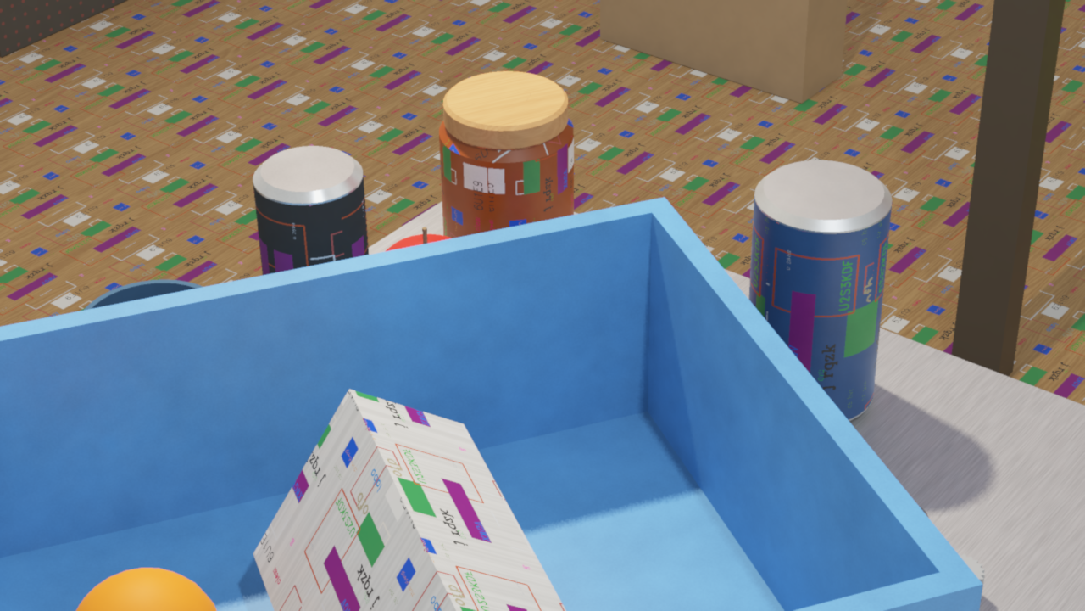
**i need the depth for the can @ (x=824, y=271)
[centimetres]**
From the viewpoint of this photo, the can @ (x=824, y=271) is 95.7cm away.

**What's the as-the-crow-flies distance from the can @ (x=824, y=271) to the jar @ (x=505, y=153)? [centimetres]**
The direct distance between the can @ (x=824, y=271) and the jar @ (x=505, y=153) works out to 21.7cm.

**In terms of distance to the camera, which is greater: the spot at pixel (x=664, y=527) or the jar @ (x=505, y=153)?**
Of the spot at pixel (x=664, y=527) and the jar @ (x=505, y=153), the more remote from the camera is the jar @ (x=505, y=153).

